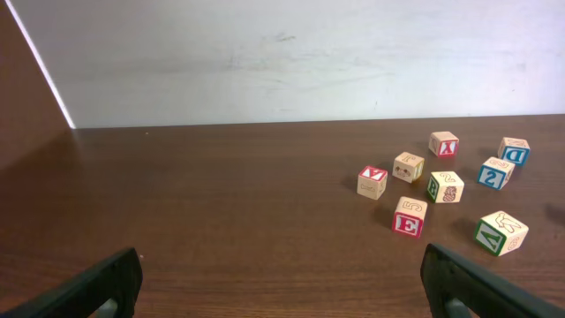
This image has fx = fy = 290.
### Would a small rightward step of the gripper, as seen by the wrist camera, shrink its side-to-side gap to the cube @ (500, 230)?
yes

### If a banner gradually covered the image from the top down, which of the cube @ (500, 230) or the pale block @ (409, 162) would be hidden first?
the pale block

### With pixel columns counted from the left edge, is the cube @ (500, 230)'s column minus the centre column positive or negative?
positive

